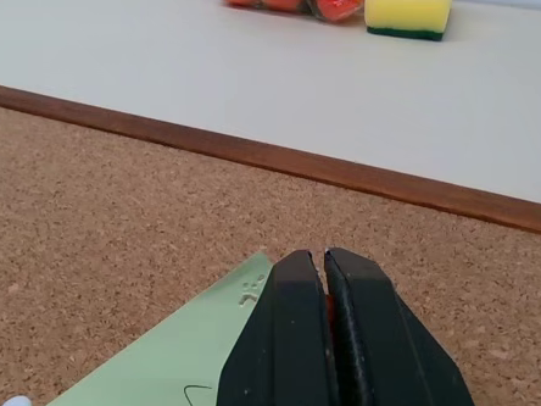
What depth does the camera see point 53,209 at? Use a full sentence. The camera is separated from point 53,209 by 180 mm.
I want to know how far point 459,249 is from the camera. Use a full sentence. The distance from the camera to point 459,249 is 163 mm.
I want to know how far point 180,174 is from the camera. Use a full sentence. The range from the camera to point 180,174 is 200 mm.
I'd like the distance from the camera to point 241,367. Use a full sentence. Along the camera's viewing axis, point 241,367 is 66 mm out.
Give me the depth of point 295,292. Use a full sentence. From the lens, point 295,292 is about 77 mm away.
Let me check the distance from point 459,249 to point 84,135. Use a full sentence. The straight-line distance between point 459,249 and point 84,135 is 172 mm.
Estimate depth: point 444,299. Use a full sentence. Point 444,299 lies at roughly 144 mm from the camera.
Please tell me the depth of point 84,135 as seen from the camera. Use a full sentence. Seen from the camera, point 84,135 lies at a depth of 228 mm.
